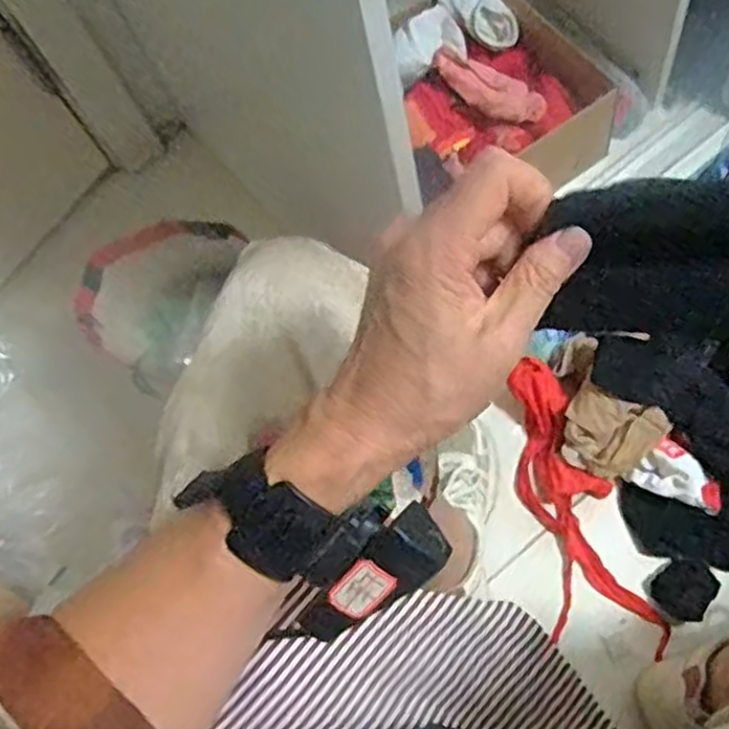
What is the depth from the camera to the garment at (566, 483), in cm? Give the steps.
Edges: (535, 359), (657, 660)
Physical size parallel to the image plane ≈ 37.3 cm
Size in pixels = sqrt((657 - 535)^2 + (660 - 359)^2) = 325 px
Focal length ≈ 770 px
Distance = focal length * physical size / size in pixels = 770 * 37.3 / 325 = 88.4 cm
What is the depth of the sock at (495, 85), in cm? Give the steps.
Edges: (433, 65), (544, 115)
Physical size parallel to the image plane ≈ 14.4 cm
Size in pixels = sqrt((544 - 433)^2 + (115 - 65)^2) = 122 px
Distance = focal length * physical size / size in pixels = 770 * 14.4 / 122 = 90.9 cm
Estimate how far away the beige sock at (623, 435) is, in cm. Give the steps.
Edges: (570, 399), (665, 439)
Physical size parallel to the image plane ≈ 11.8 cm
Size in pixels = sqrt((665 - 570)^2 + (439 - 399)^2) = 103 px
Distance = focal length * physical size / size in pixels = 770 * 11.8 / 103 = 88.2 cm
